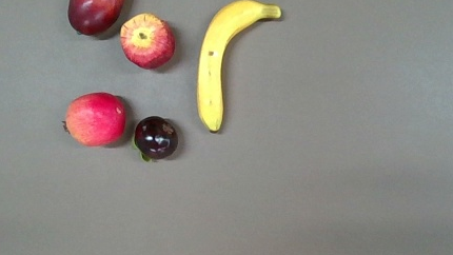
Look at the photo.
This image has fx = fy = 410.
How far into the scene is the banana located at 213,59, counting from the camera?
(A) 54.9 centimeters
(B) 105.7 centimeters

A

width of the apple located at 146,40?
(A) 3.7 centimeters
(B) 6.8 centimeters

B

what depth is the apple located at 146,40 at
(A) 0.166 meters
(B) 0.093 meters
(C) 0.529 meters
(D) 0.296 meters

C

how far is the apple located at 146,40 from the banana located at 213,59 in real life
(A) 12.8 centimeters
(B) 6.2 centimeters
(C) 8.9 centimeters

C

